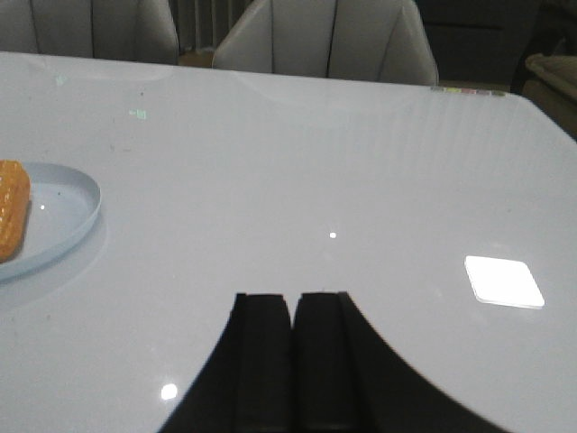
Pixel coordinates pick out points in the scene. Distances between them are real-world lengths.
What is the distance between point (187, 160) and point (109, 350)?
282mm

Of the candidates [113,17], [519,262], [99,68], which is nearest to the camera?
[519,262]

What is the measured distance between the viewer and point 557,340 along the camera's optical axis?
1.070 ft

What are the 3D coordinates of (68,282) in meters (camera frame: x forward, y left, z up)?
(0.348, 0.169, -0.060)

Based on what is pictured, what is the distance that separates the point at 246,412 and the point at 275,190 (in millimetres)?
412

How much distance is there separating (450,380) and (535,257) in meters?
0.18

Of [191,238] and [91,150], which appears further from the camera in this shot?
[91,150]

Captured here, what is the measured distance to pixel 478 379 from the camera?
11.56 inches

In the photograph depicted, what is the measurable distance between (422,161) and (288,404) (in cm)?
52.9

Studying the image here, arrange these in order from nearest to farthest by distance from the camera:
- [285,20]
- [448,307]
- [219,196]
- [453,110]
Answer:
[448,307]
[219,196]
[453,110]
[285,20]

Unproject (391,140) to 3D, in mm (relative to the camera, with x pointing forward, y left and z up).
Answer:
(621, -148, 92)

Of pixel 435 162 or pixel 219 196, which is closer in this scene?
pixel 219 196

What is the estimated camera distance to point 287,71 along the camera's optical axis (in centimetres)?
102.0

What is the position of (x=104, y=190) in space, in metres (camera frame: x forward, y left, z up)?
(0.465, 0.189, 0.016)

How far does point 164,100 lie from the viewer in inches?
27.66

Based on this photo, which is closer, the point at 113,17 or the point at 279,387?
the point at 279,387

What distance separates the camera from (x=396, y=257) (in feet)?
1.30

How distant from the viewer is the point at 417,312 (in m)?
0.34

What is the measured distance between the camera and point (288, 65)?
3.335ft

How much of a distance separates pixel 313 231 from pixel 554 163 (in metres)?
0.37

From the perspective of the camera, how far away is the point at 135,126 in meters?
0.61

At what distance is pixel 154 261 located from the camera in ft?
1.23

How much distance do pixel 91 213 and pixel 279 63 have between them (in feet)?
2.29
